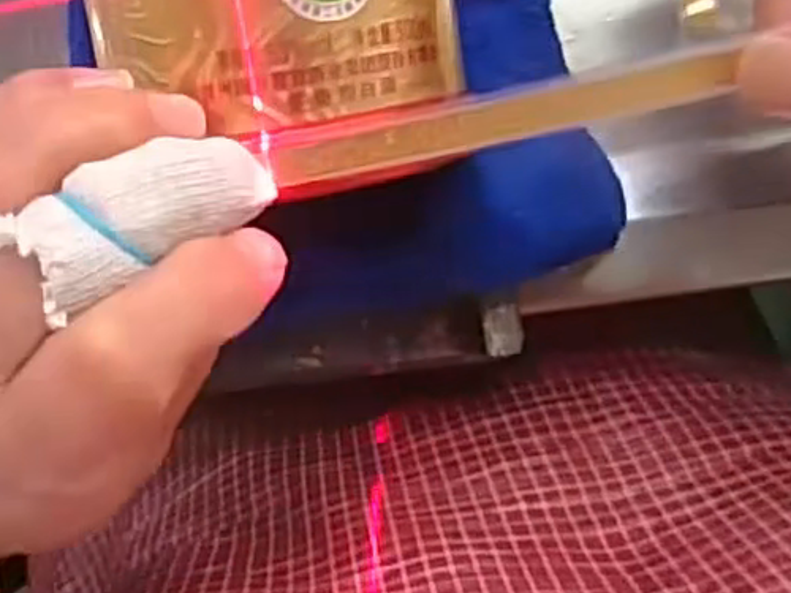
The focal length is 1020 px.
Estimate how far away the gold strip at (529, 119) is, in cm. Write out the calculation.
Edge pixels: (269, 170), (739, 71)
True size: about 9.9 cm
Size in the image = sqrt((739 - 269)^2 + (170 - 71)^2) = 480 px
Distance = focal length * true size / size in the image = 1020 * 9.9 / 480 = 21.0 cm
